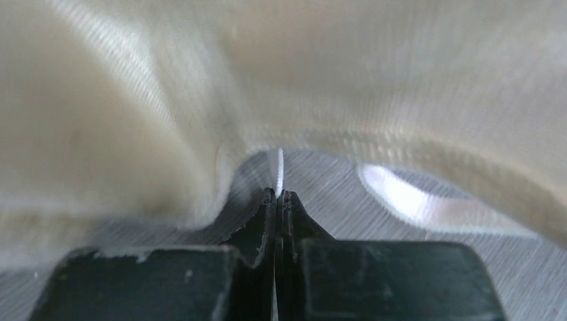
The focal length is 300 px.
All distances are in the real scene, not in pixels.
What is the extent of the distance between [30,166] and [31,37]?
5.1cm

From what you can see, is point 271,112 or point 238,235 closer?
point 238,235

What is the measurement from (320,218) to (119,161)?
98 mm

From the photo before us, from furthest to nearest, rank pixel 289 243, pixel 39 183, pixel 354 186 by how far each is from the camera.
pixel 354 186
pixel 39 183
pixel 289 243

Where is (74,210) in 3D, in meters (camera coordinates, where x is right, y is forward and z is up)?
(-0.090, 0.129, -0.022)

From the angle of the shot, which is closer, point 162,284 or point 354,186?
point 162,284

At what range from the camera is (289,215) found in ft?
0.352

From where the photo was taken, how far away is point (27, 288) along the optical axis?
0.121 m

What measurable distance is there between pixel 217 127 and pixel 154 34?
0.152 feet

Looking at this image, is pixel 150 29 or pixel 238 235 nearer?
pixel 238 235

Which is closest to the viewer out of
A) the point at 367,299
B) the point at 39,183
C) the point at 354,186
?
the point at 367,299

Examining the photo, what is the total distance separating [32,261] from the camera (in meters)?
0.123

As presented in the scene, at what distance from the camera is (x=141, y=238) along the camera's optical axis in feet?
0.443

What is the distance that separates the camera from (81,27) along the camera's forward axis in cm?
12.1

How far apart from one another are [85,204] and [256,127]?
0.081 metres

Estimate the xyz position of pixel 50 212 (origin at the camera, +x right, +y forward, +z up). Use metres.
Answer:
(-0.099, 0.126, -0.022)

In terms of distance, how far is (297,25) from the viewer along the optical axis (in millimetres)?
117

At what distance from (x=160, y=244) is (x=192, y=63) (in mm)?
82

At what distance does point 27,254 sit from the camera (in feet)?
0.401

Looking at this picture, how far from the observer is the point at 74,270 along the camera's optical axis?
0.108ft

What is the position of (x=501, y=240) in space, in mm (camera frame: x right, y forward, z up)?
(133, 178, -49)

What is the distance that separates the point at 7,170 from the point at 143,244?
0.196 feet

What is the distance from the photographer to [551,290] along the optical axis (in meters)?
0.178
